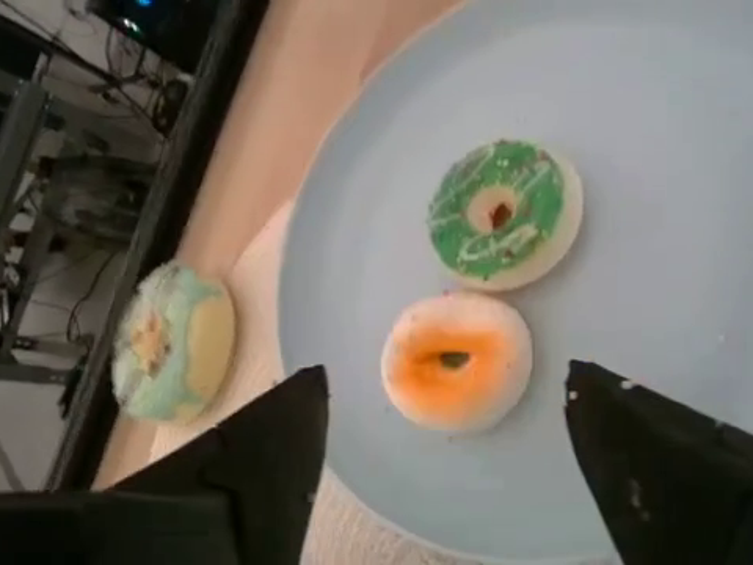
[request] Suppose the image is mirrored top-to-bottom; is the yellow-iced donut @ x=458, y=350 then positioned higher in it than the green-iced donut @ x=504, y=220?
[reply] yes
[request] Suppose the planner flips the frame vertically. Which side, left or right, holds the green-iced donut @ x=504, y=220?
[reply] right
